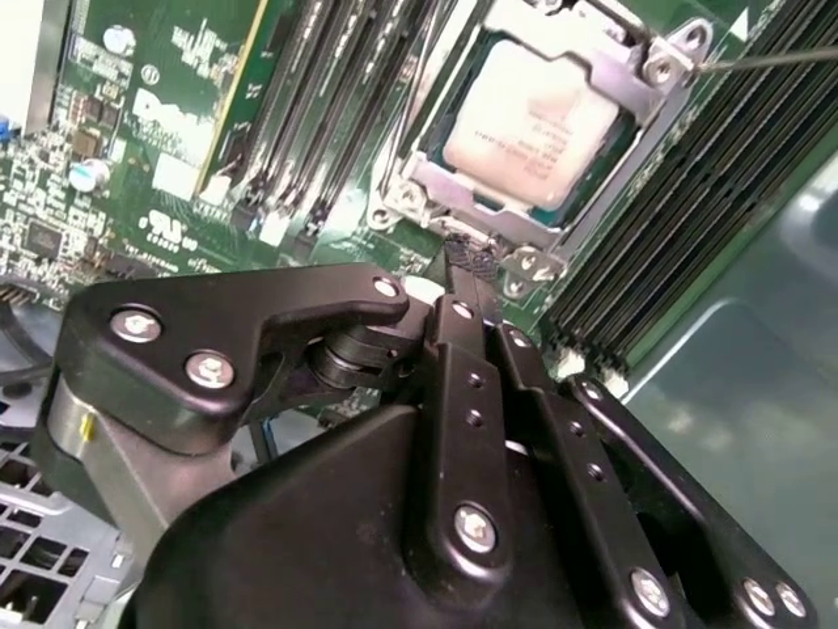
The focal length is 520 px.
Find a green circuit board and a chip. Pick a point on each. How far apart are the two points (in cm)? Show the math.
Green circuit board: at (155, 110), depth ≈ 16.3 cm
Chip: at (528, 134), depth ≈ 15.8 cm
Offset across the image ≈ 11.7 cm
Depth offset = 16.3 − 15.8 = 0.5 cm
Straight-line distance = √(offset across the image² + depth offset²) = √(11.7² + 0.5²) = 11.7 cm
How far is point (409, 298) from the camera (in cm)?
13.0
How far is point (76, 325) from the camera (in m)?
0.07
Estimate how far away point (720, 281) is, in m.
0.19
